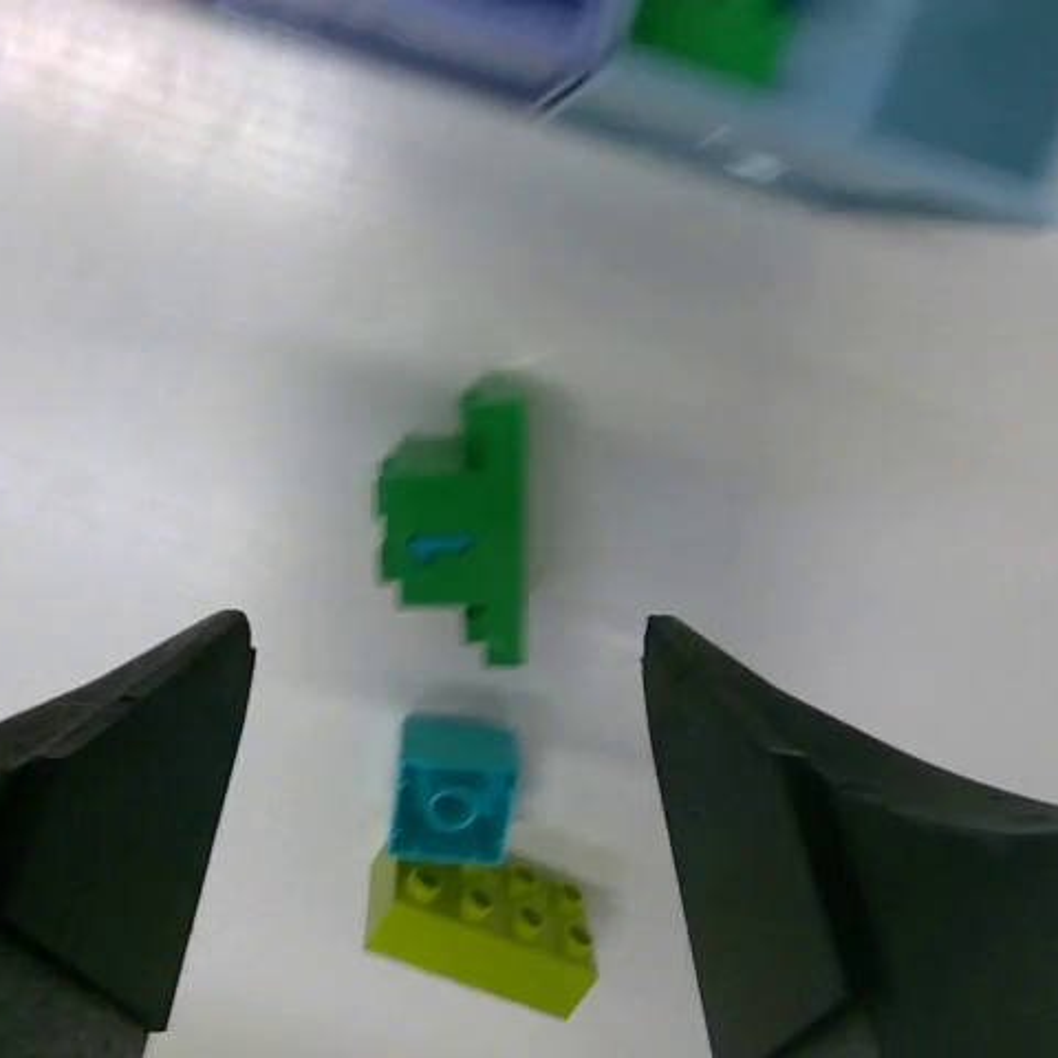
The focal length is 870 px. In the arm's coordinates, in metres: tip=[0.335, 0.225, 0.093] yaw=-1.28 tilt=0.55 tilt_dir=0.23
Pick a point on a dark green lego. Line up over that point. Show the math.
Dark green lego: pixel (450, 494)
Where the gripper would land: (445, 548)
Offset right in the picture ~ 0.002 m
Offset up in the picture ~ 0.012 m
Picture right, in the arm's axes = (cos(yaw), sin(yaw)) = (cos(-1.28), sin(-1.28)) = (0.287, -0.958)
Picture up, in the arm's axes = (-sin(yaw), cos(yaw)) = (0.958, 0.287)
Move = offset right * picture right + offset up * picture up = 0.002 * (0.287, -0.958) + 0.012 * (0.958, 0.287) = (0.012, 0.002) m
Target = tip + move = (0.335, 0.225) + (0.012, 0.002) = (0.347, 0.227) m
Distance to move = sqrt(0.012**2 + 0.002**2) = 0.012 m
Lined up before moving (within 0.02 m)? 0.012 < 0.02, so yes
